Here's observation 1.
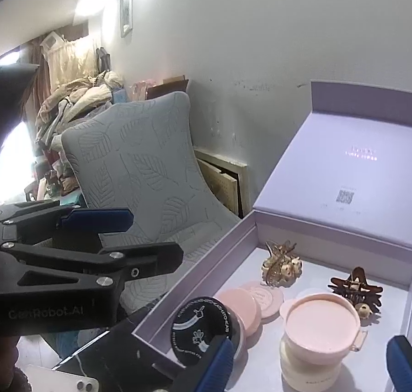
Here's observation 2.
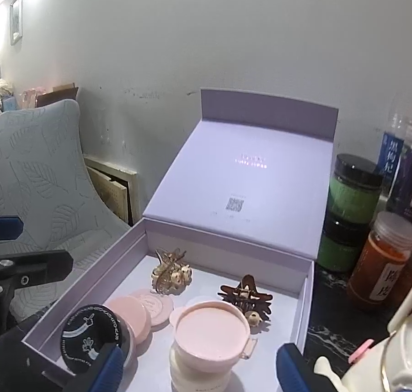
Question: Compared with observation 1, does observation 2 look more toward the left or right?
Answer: right

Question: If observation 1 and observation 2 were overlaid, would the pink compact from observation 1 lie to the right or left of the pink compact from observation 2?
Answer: right

